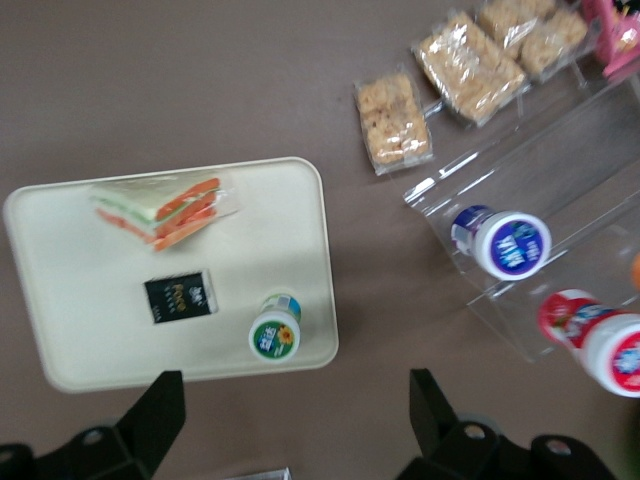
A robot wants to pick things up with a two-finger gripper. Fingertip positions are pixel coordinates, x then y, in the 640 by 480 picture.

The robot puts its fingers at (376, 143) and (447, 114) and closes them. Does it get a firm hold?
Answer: No

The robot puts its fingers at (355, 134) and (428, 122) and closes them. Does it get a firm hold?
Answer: Yes

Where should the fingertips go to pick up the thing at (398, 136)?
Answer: [[352, 130], [430, 116]]

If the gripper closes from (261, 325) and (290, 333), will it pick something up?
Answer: No

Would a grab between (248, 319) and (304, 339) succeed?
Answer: Yes

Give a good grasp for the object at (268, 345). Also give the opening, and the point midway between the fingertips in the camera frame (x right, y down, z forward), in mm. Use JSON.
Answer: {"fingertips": [[245, 319], [308, 336]], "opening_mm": 74, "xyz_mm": [-53, 99, 436]}

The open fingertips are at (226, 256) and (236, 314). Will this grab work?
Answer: No

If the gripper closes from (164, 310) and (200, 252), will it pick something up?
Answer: No

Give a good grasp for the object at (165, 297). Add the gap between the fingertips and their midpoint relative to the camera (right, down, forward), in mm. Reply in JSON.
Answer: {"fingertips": [[177, 264], [190, 321]], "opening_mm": 74, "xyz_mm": [-175, 66, 479]}

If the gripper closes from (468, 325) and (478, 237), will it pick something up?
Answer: No

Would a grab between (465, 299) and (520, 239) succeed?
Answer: No

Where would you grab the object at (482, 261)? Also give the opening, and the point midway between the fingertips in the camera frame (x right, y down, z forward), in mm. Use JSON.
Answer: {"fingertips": [[479, 281], [518, 199]], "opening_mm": 78, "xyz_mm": [151, 0, 332]}

